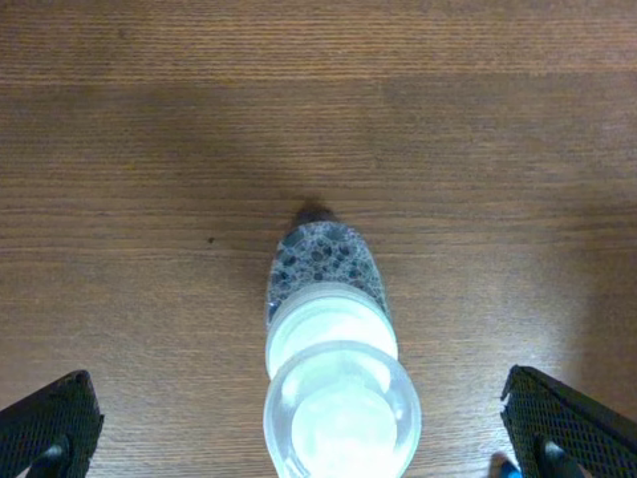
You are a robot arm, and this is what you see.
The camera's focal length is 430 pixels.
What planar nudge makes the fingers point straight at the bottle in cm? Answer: 0.8 cm right, 0.1 cm down
